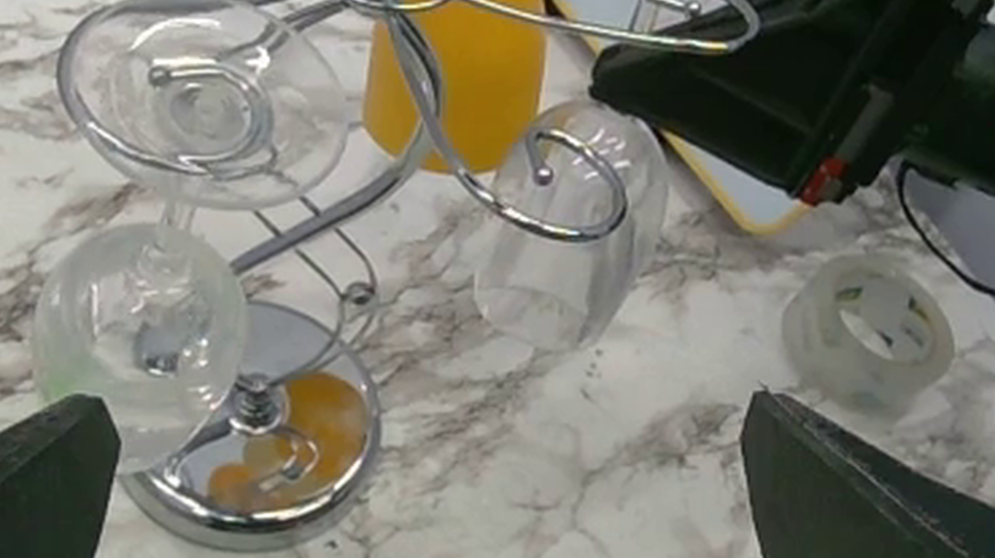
### Judging by the image, how wide do you think the tape roll is (centimeters)? Roughly is fine. Answer in a sentence.
The true width of the tape roll is 10 cm.

### Where along the depth axis is the tape roll, counting from the camera (centimeters)? Roughly is fine. Answer in a sentence.
The camera depth at the tape roll is 71 cm.

